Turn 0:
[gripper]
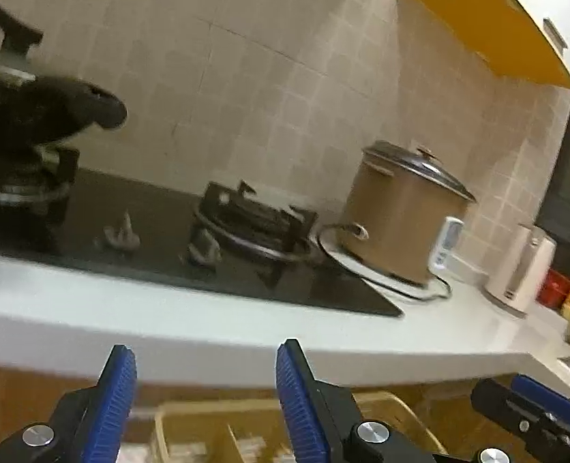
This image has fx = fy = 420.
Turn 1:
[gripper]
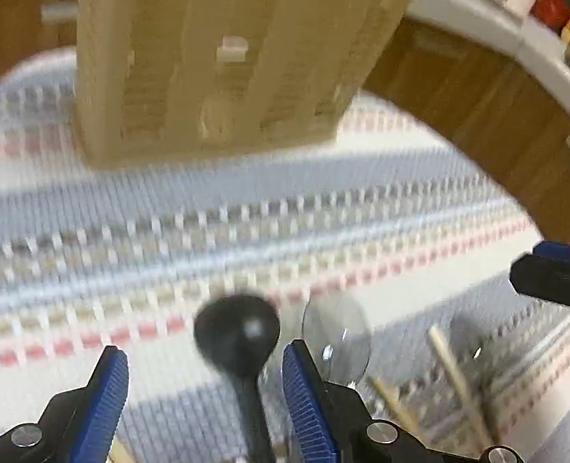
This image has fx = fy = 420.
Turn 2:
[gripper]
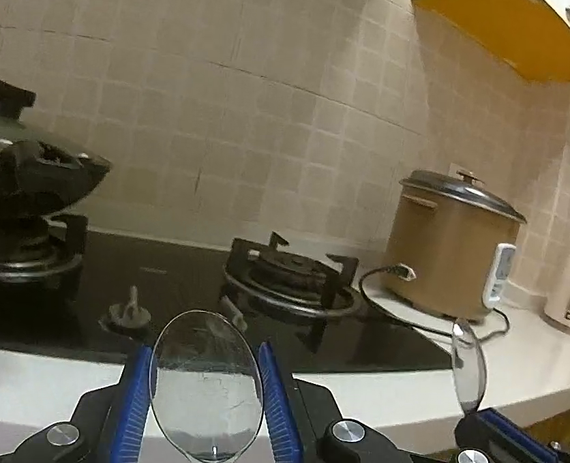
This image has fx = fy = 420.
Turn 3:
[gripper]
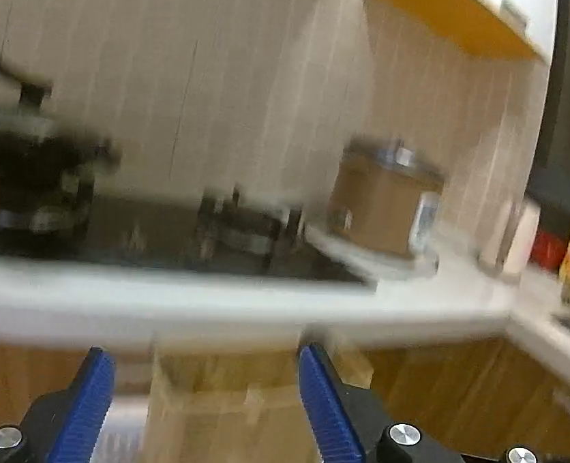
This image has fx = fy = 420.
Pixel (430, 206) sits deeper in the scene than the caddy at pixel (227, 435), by 632 millimetres.
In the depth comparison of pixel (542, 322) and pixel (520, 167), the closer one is pixel (542, 322).
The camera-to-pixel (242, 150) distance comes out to 1073 millimetres.
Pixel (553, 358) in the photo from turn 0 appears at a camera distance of 778 millimetres.
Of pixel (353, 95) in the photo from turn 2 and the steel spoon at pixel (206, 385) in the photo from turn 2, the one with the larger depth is pixel (353, 95) in the photo from turn 2.
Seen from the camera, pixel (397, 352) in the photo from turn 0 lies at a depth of 484 millimetres.
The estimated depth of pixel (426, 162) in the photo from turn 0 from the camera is 815 millimetres.
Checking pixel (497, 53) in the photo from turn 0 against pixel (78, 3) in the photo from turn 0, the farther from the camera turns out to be pixel (497, 53) in the photo from turn 0.
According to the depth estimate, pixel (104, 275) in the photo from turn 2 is 489 millimetres from the camera.
